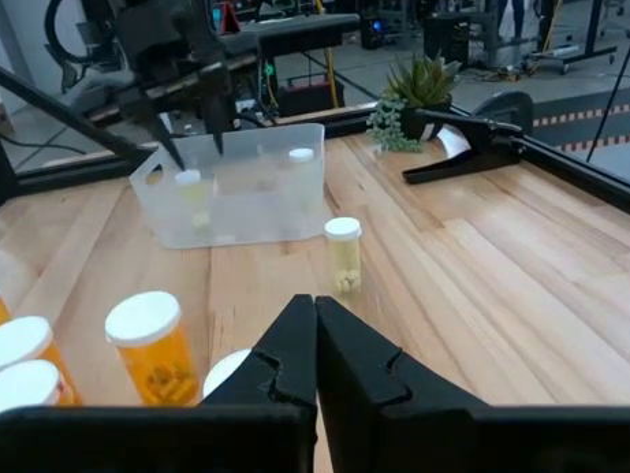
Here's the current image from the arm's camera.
Of the two, point (544, 107) and point (589, 194), the farther is point (544, 107).
The real-world distance between point (261, 227) and point (515, 186) is approximately 11.2 inches.
The actual distance between point (589, 194) and point (480, 146) is close to 5.1 inches.
Point (480, 146) is at a depth of 21.7 inches.
Point (261, 227) lies at roughly 17.5 inches from the camera.
From the lens, point (220, 120) is about 17.6 inches away.
